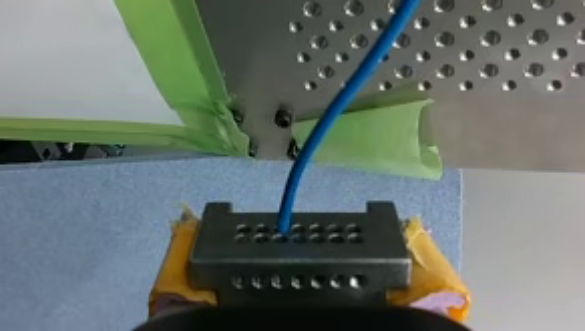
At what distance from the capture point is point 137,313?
522 mm

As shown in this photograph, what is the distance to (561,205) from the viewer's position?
0.55m

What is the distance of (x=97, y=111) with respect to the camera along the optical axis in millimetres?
398

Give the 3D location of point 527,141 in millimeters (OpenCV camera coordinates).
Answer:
(128, -13, 331)

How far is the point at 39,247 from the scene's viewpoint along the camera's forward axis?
475 millimetres

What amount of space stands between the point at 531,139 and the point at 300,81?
12.9cm

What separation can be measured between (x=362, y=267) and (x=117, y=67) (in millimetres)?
282

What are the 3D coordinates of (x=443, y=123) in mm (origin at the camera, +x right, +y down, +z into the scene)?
(83, -23, 333)

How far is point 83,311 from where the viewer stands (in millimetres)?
519

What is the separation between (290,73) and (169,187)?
14.8 centimetres

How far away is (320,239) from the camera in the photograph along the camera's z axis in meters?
0.12

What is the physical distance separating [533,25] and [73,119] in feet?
0.97

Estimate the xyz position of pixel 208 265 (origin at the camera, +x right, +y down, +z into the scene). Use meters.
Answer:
(-0.015, 0.018, 0.108)

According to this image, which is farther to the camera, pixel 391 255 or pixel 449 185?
pixel 449 185

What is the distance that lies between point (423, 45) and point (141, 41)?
5.97 inches

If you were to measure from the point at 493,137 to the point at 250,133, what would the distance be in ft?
0.47

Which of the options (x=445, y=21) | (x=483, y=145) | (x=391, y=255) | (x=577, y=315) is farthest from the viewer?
(x=577, y=315)

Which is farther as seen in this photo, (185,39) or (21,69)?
(21,69)

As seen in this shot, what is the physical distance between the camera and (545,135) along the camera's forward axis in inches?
12.77

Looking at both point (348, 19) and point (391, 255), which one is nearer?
point (391, 255)

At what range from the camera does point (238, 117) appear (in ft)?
1.19

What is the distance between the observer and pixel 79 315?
52.1 cm

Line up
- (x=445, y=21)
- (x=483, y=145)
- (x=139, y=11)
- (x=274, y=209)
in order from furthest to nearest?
(x=274, y=209), (x=483, y=145), (x=139, y=11), (x=445, y=21)
